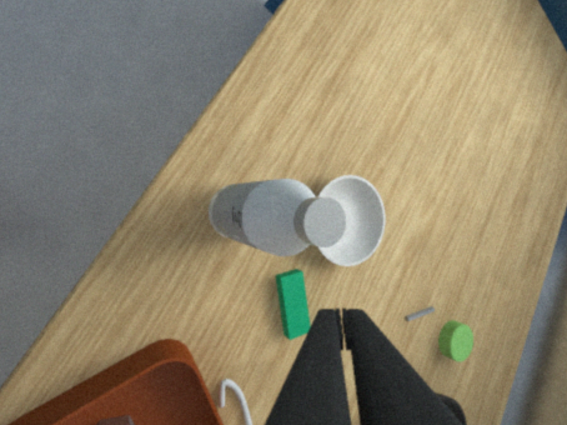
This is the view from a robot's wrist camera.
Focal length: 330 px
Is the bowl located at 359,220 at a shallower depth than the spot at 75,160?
Yep
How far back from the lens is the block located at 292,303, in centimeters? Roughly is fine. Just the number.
37
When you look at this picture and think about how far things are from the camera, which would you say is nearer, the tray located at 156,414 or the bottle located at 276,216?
bottle
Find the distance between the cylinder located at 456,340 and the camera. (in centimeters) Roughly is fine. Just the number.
48
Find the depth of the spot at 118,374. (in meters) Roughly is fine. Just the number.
0.29
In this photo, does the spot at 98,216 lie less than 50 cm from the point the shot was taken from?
Nope
